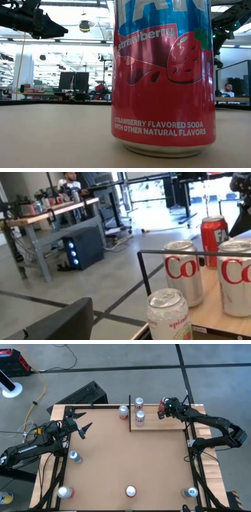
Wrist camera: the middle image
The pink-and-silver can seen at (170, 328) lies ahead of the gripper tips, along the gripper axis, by 0.217 m.
